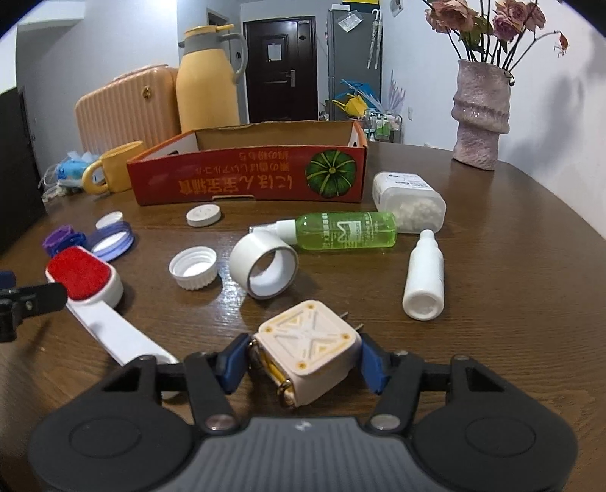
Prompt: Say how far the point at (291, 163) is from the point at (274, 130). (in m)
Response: 0.239

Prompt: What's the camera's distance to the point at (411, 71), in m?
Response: 1.447

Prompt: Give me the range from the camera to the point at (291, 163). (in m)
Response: 0.309

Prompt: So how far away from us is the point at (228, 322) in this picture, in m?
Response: 0.191

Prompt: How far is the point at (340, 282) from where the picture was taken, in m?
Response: 0.221

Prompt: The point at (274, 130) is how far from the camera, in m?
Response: 0.492

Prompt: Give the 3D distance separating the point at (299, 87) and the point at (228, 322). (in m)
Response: 4.830

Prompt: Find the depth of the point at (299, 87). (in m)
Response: 3.902

